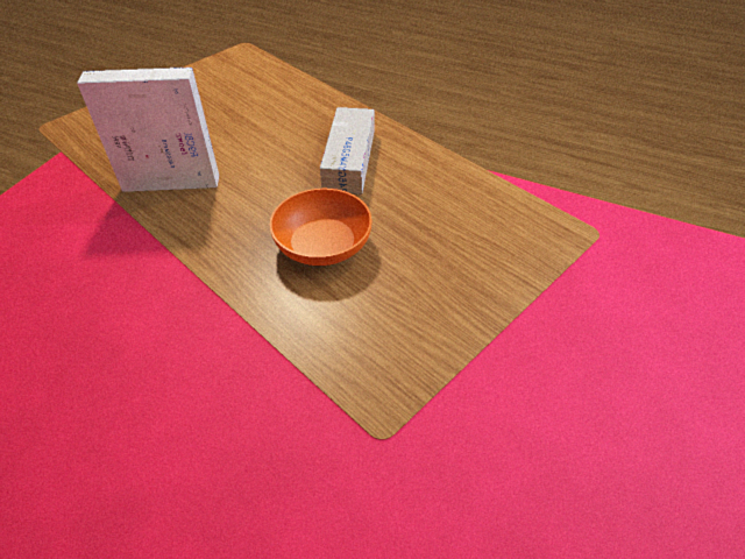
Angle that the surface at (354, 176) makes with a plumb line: 1 deg
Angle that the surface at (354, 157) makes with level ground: 0 deg
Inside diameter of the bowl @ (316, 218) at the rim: 0.091 m
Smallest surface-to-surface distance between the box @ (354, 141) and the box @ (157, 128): 0.113 m
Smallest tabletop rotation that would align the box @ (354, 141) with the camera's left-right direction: 84 deg
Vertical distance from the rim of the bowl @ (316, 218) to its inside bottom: 0.024 m
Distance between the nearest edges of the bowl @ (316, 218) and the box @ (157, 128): 0.099 m
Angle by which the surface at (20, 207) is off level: 0 deg
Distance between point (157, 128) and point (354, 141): 0.198 m
